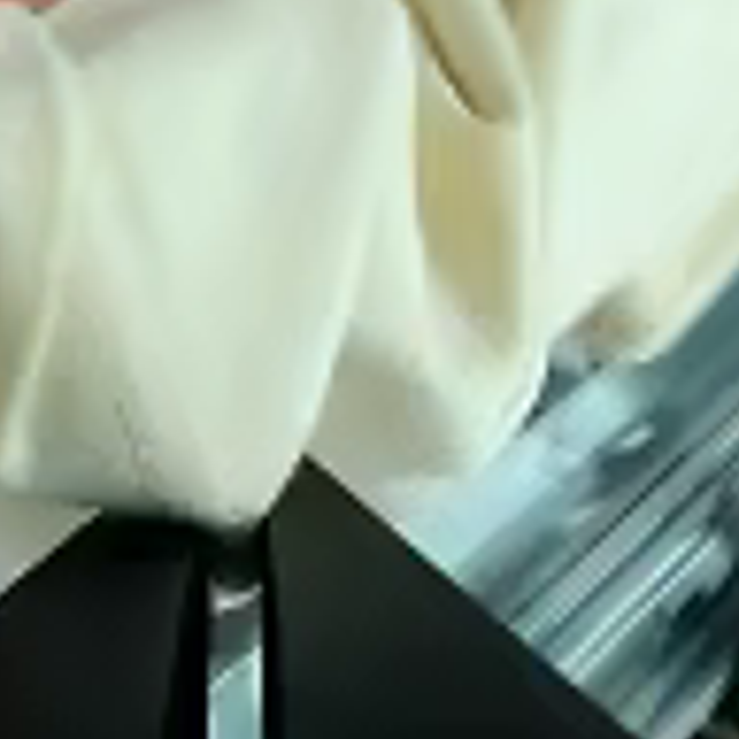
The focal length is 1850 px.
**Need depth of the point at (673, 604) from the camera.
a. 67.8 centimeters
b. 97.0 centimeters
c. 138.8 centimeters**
a.

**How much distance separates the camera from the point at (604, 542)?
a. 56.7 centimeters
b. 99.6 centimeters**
a.

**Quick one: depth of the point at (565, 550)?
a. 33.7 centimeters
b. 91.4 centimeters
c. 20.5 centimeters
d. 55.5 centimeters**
d.

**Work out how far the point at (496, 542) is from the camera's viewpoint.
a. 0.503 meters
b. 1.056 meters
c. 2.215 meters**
a.

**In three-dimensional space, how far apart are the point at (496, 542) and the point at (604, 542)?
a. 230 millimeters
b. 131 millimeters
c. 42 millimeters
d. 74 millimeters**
d.

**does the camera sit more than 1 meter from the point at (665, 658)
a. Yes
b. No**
b.

